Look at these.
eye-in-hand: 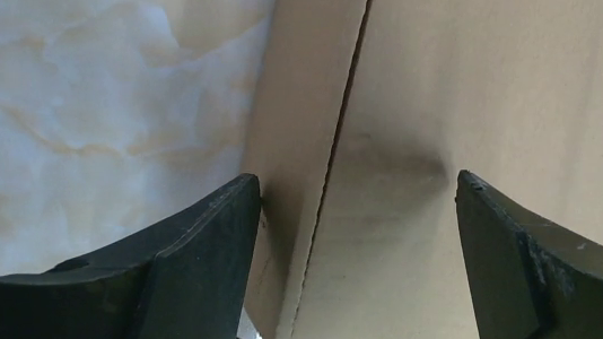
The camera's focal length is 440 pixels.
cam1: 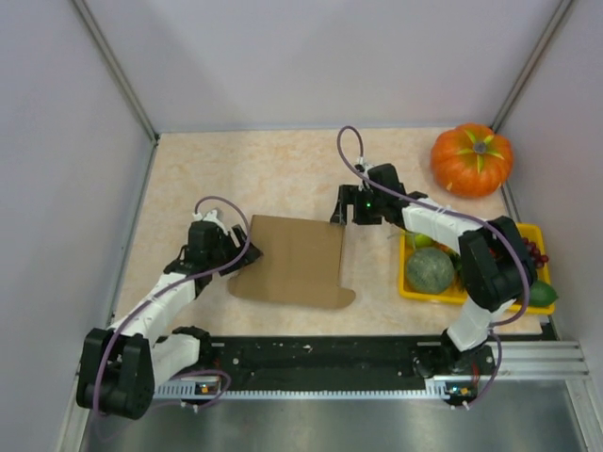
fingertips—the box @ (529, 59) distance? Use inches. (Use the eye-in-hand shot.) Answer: 3.1
